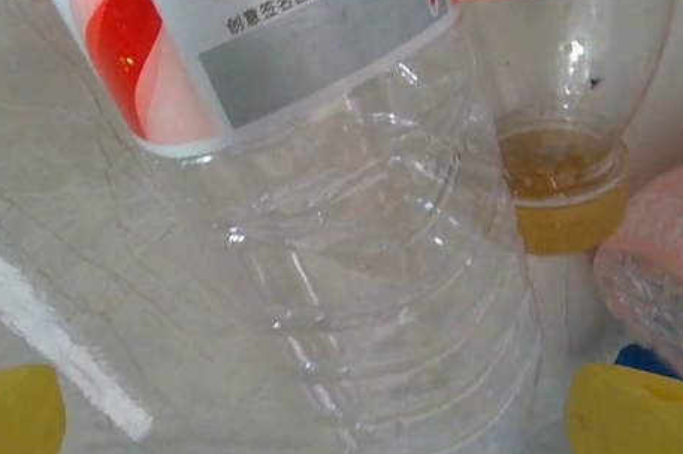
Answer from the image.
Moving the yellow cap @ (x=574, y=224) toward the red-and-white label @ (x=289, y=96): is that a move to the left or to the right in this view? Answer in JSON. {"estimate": "left"}
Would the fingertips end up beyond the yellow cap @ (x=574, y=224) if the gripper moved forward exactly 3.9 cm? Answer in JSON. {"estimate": false}
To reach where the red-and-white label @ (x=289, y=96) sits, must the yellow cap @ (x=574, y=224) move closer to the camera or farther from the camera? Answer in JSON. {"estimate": "closer"}
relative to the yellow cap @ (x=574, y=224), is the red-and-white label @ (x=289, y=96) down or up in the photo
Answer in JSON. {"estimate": "up"}
